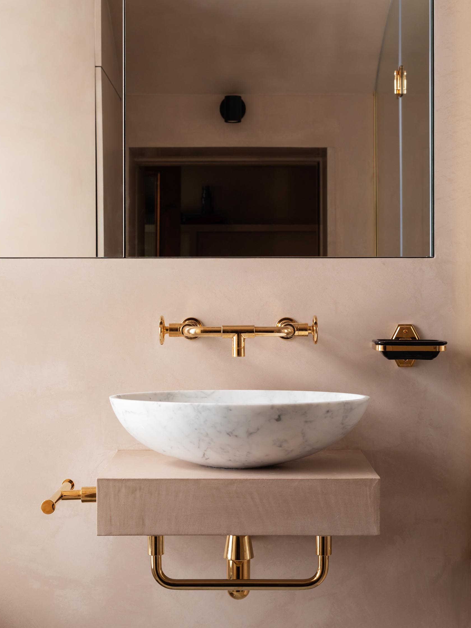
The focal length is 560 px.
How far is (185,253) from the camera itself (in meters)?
1.29

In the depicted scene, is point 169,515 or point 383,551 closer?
point 169,515

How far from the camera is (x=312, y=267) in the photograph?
1.27 m

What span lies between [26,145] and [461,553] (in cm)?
135

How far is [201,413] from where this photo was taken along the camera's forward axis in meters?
0.90

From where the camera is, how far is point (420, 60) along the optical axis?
4.24ft

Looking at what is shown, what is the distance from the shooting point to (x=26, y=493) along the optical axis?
1.25 m

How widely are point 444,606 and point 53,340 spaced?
3.44 feet

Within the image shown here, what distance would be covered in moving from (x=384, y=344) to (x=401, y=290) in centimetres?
16

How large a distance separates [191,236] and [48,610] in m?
0.89

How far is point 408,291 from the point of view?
4.14 feet

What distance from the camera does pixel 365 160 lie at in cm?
129

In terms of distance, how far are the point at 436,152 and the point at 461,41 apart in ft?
0.86

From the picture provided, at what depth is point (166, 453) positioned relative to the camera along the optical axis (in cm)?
99

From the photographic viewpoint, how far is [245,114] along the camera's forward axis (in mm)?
1310

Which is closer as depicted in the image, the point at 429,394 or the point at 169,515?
the point at 169,515

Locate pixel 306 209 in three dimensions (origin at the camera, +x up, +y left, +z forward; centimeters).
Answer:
(24, -16, 129)

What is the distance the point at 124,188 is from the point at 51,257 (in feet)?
0.76

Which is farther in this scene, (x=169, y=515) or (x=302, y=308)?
(x=302, y=308)

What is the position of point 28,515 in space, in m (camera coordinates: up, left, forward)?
(-0.45, 0.46, 1.25)

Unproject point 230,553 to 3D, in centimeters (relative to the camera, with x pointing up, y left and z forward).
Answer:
(-47, 1, 109)
